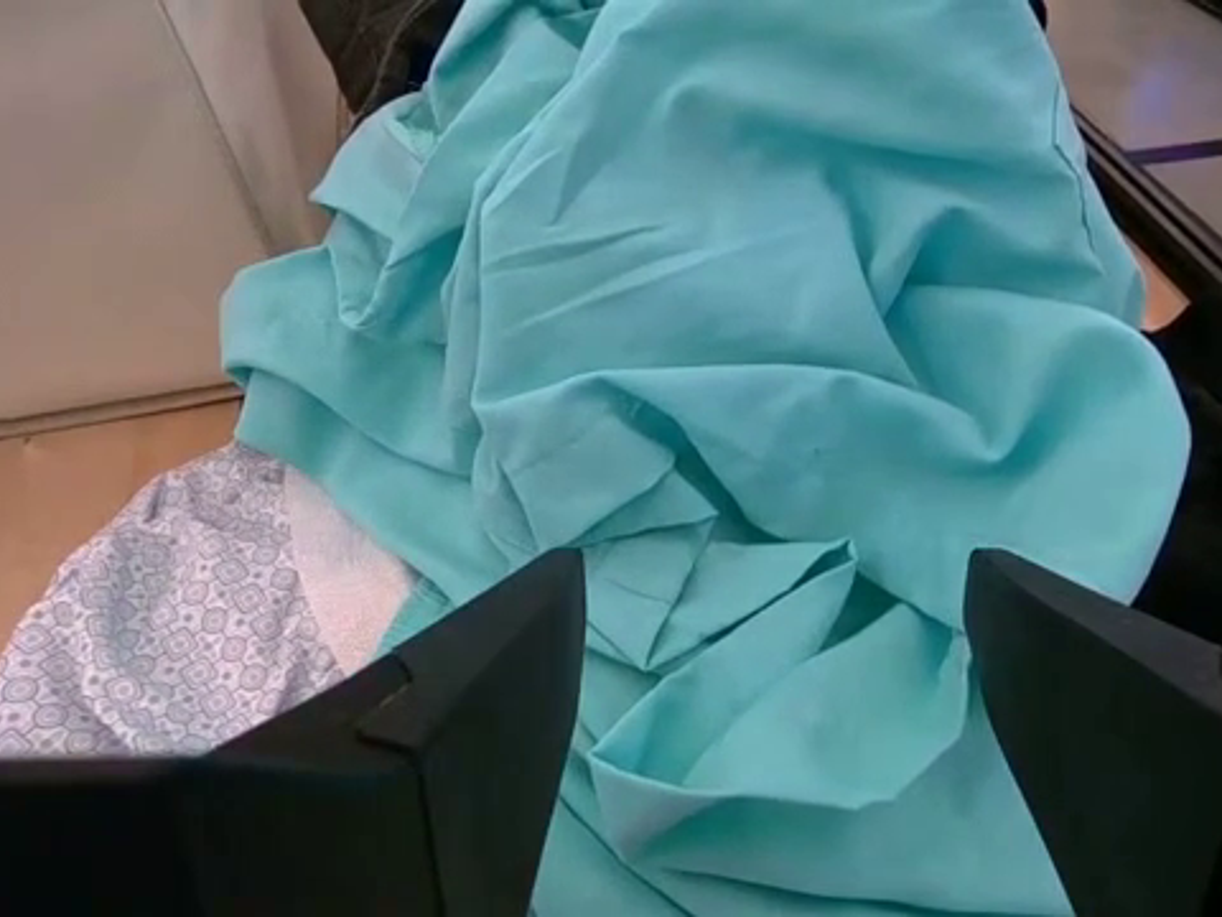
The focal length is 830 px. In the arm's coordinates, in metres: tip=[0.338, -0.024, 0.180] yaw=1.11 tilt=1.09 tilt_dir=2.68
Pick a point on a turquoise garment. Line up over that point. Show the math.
Turquoise garment: pixel (698, 322)
Where the gripper would land: (733, 870)
Offset right in the image ≈ -0.010 m
Offset up in the image ≈ 0.112 m
Image right, in the arm's axes = (cos(yaw), sin(yaw)) = (cos(1.11), sin(1.11)) = (0.445, 0.896)
Image up, in the arm's axes = (-sin(yaw), cos(yaw)) = (-0.896, 0.445)
Move = offset right × image right + offset up × image up = -0.010 × (0.445, 0.896) + 0.112 × (-0.896, 0.445) = (-0.105, 0.041) m
Goal = tip + move = (0.338, -0.024) + (-0.105, 0.041) = (0.233, 0.017) m
Length of the move = √((-0.105)² + 0.041²) = 0.113 m
Lined up already (within 0.02 m)? 0.113 ≥ 0.02, so no
